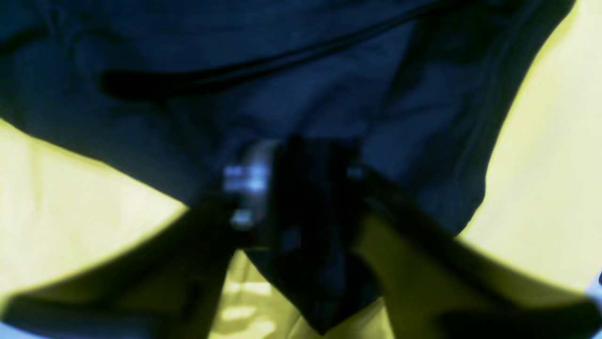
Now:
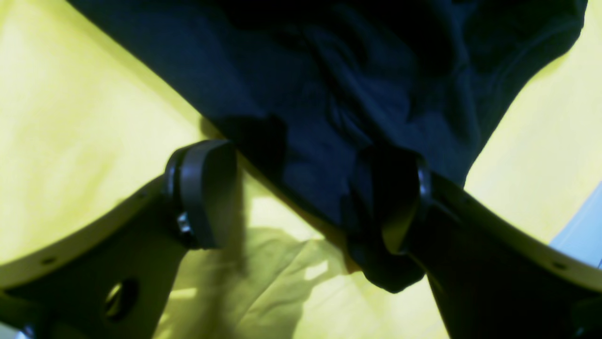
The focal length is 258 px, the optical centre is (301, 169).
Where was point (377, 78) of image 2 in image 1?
[335, 111]
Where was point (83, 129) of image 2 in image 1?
[120, 211]
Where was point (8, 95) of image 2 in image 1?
[71, 199]
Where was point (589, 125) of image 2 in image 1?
out of view
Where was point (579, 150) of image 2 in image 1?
out of view
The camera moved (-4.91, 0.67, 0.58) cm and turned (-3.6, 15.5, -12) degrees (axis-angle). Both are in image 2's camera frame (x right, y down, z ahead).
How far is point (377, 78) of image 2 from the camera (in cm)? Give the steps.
Same point in image 1: (335, 111)
Lens distortion: small
With the camera's turn undone = (335, 111) rotated by (3.6, -15.5, 12) degrees = (278, 95)
Parallax in x = 278 − 377 = -99 px
Pixels from centre = 278 − 301 = -23 px
Depth = (focal length × move right − pixels from centre × move ahead) ÷ parallax = (258 × (-4.91) − (-23) × 0.58) ÷ (-99) = (-1266.78 − (-13.34)) ÷ (-99) = -1253.44 ÷ (-99) = 12.7 cm
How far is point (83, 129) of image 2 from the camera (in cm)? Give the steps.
Same point in image 1: (120, 211)
Lens distortion: small
With the camera's turn undone = (120, 211) rotated by (3.6, -15.5, 12) degrees = (-16, 146)
Parallax in x = -16 − 83 = -99 px
Pixels from centre = -16 − 301 = -317 px
Depth = (focal length × move right − pixels from centre × move ahead) ÷ parallax = (258 × (-4.91) − (-317) × 0.58) ÷ (-99) = (-1266.78 − (-183.86)) ÷ (-99) = -1082.92 ÷ (-99) = 10.9 cm
